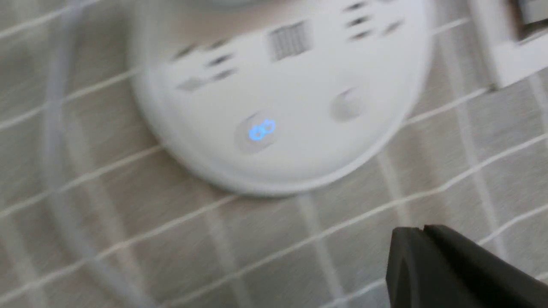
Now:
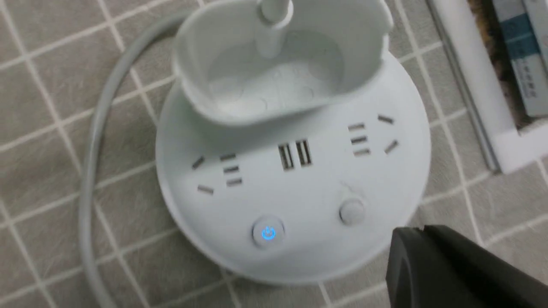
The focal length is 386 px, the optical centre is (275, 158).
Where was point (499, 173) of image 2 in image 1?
[494, 90]
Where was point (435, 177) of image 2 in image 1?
[429, 93]
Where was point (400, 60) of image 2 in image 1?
out of view
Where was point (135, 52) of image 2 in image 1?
out of view
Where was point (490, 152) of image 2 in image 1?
[484, 68]
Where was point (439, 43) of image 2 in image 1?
out of view
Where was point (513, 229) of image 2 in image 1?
[505, 149]
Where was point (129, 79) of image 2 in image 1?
out of view
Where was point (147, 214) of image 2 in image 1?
[126, 127]
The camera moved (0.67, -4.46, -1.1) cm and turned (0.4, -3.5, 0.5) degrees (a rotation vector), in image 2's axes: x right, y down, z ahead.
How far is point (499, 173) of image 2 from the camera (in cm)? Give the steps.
Same point in image 1: (494, 90)
Lens distortion: small
With the camera's turn undone = (494, 90) rotated by (-0.4, 3.5, -0.5) degrees = (525, 88)
Disparity in y = 88 - 173 = -85 px
Pixels from centre = 88 - 158 = -70 px
Depth = (focal length * move down - pixels from centre * move ahead) / disparity = (386 * (-4.46) - (-70) * (-1.1)) / (-85) = (-1721.56 - 77) / (-85) = -1798.56 / (-85) = 21.2 cm
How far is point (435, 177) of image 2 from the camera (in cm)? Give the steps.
Same point in image 1: (429, 93)
Lens distortion: small
With the camera's turn undone = (429, 93) rotated by (-0.4, 3.5, -0.5) degrees = (456, 93)
Disparity in y = 93 - 177 = -84 px
Pixels from centre = 93 - 158 = -65 px
Depth = (focal length * move down - pixels from centre * move ahead) / disparity = (386 * (-4.46) - (-65) * (-1.1)) / (-84) = (-1721.56 - 71.5) / (-84) = -1793.06 / (-84) = 21.3 cm
